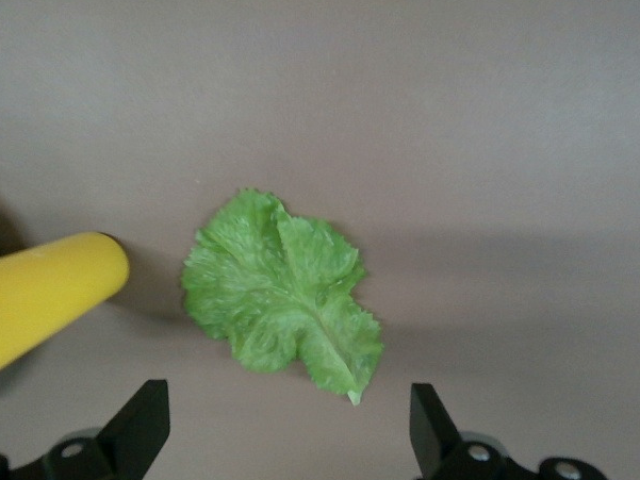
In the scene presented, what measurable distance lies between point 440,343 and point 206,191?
0.20 m

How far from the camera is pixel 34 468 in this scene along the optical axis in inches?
4.09

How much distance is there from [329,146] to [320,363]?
0.15 m

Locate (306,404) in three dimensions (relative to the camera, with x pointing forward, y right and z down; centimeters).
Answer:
(31.0, -1.1, 12.5)

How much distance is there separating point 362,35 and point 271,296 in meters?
0.18

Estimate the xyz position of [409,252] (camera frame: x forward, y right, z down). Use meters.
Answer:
(0.288, 0.062, 0.009)

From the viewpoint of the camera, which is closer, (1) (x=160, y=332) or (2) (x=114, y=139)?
(2) (x=114, y=139)

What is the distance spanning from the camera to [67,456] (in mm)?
102

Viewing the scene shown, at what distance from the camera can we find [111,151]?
272 mm

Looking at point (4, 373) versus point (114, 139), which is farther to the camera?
point (4, 373)

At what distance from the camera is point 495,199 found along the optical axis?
11.10 inches

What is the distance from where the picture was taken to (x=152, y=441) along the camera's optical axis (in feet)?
0.44

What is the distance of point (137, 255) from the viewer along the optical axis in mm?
285

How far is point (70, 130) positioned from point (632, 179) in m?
0.38

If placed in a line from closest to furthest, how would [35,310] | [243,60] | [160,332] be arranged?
1. [35,310]
2. [243,60]
3. [160,332]

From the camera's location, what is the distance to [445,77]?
26.6 cm

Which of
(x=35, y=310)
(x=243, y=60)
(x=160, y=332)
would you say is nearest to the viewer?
(x=35, y=310)

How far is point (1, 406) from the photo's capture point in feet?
1.00

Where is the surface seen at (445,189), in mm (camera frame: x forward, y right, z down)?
(280, 85, -34)

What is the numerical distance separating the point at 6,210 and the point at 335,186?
0.22m

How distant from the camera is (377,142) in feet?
0.90

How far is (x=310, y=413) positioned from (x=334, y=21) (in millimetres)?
275

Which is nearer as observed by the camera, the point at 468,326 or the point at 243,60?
the point at 243,60
